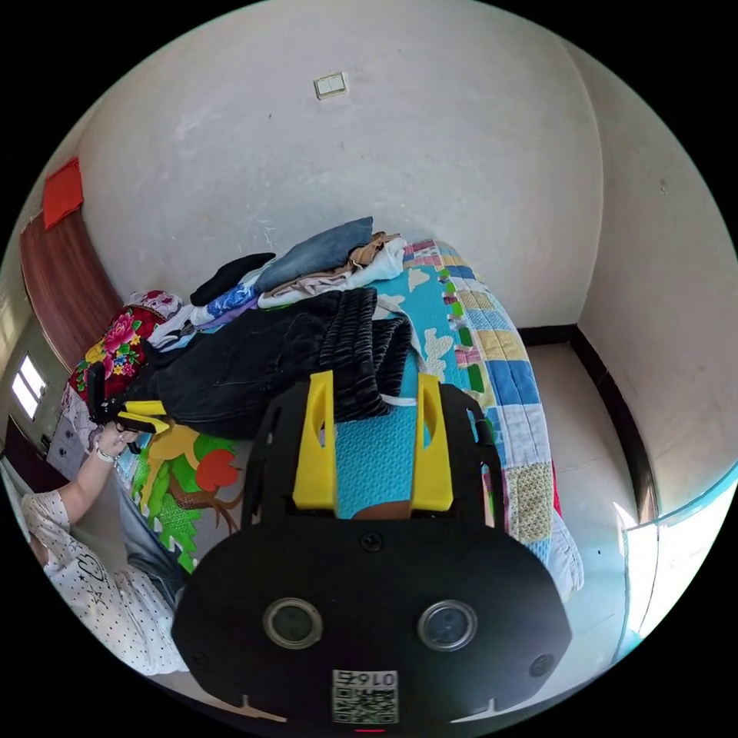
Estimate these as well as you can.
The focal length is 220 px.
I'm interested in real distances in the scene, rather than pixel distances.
From pixel (x=190, y=283) to pixel (x=301, y=287) it is 1288 mm.
The Euclidean distance from pixel (x=554, y=304) to pixel (x=211, y=254) measures 2306 mm.
Relative to pixel (x=301, y=287), pixel (x=554, y=304) is further back by 405 mm.
Comparing pixel (x=533, y=490) with pixel (x=190, y=283), the object at greater depth is pixel (x=190, y=283).
Pixel (x=550, y=280) is at a depth of 985 mm.
